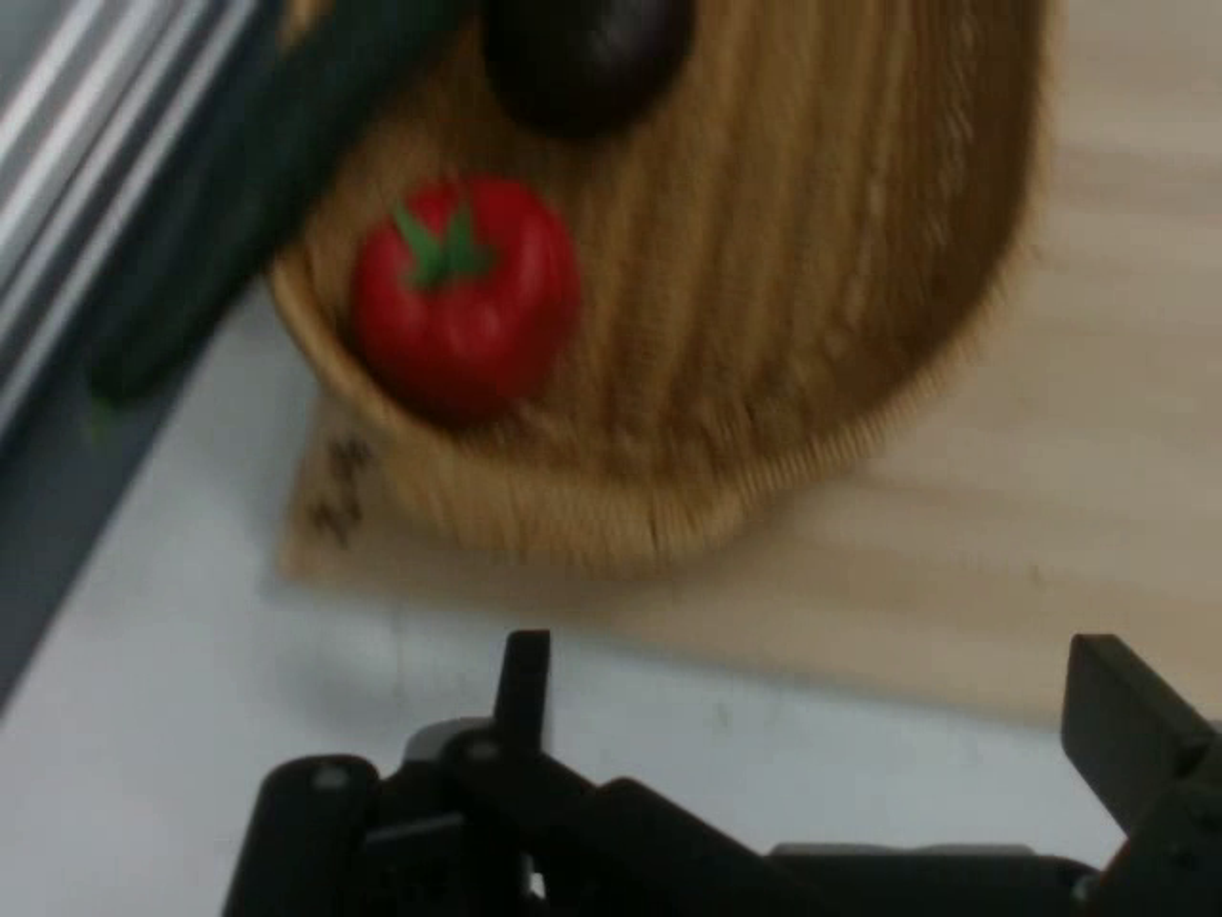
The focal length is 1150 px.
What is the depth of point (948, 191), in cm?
42.0
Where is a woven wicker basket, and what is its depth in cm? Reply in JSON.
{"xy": [839, 287], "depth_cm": 42.8}
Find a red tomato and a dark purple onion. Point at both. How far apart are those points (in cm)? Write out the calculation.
Red tomato: pixel (466, 295), depth: about 38.6 cm
Dark purple onion: pixel (585, 54), depth: about 41.0 cm
Offset across the image: about 9.6 cm
Depth offset = 41.0 - 38.6 = 2.4 cm
Straight-line distance = sqrt(offset across the image^2 + depth offset^2) = sqrt(9.6^2 + 2.4^2) = 9.9 cm
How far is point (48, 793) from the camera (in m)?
0.403
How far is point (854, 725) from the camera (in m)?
0.383
